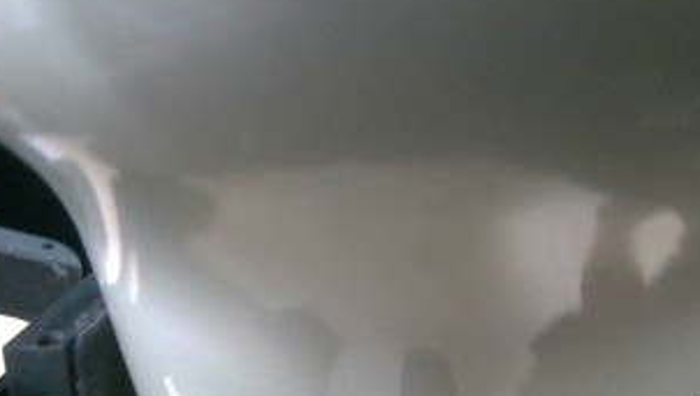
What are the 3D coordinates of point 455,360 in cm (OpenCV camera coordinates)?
(1.1, 1.8, 5.3)

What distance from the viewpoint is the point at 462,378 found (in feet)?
0.18

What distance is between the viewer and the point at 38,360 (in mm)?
59

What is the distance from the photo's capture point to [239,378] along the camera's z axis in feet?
0.19

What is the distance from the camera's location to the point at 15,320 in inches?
9.45

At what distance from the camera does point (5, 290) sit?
134 millimetres

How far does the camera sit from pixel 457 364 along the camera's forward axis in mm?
54

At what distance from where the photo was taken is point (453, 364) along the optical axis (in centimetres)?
5.4

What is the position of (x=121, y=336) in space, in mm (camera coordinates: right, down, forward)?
(-32, 19, 68)

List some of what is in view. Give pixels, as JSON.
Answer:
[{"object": "tumbler", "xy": [413, 235]}]

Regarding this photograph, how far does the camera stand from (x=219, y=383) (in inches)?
2.39
